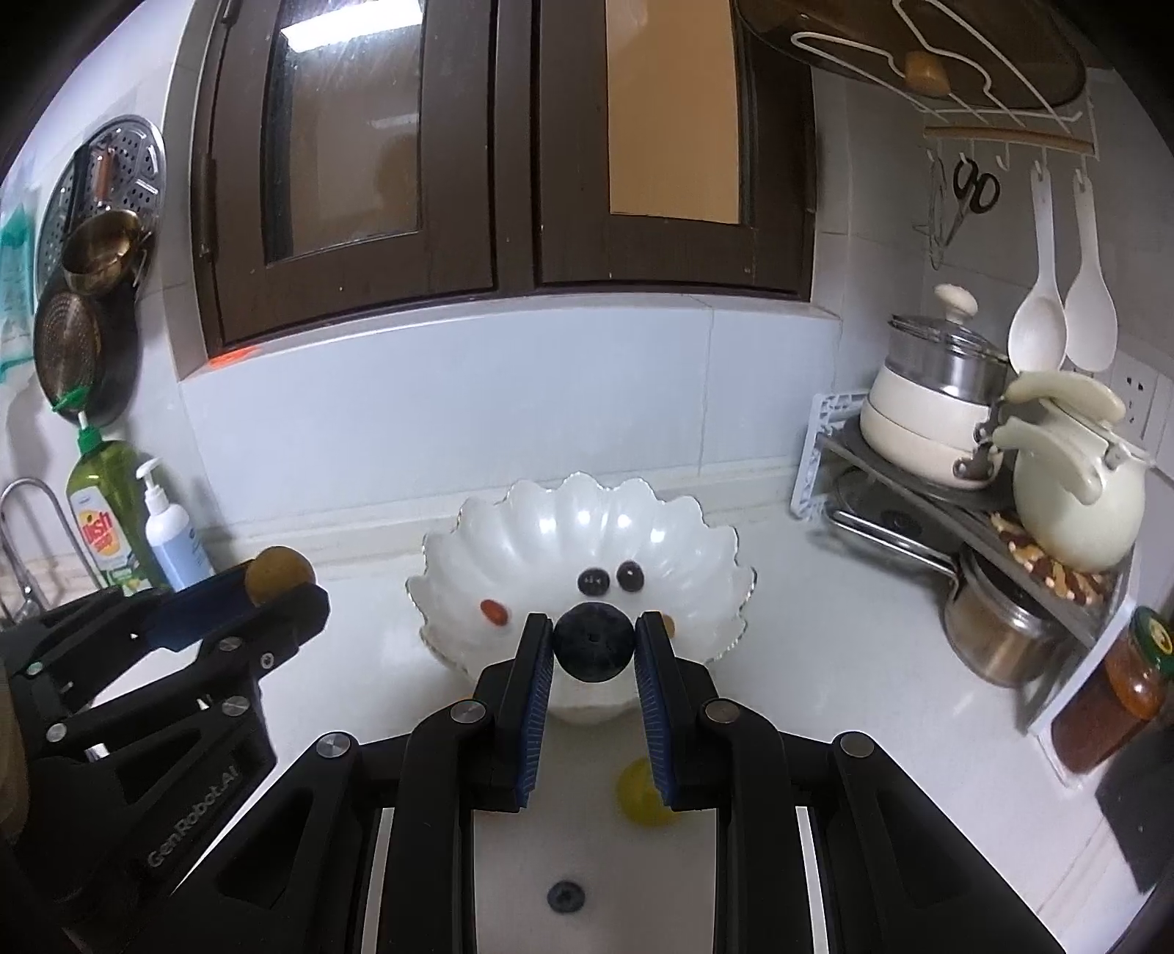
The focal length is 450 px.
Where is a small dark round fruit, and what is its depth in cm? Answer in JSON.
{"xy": [593, 641], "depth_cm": 11.8}
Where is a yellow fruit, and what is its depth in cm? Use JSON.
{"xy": [637, 796], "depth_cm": 23.0}
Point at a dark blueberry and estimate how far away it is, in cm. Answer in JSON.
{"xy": [629, 577], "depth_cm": 41.6}
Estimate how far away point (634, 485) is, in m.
0.48
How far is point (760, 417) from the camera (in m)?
0.52
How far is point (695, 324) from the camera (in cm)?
44.0
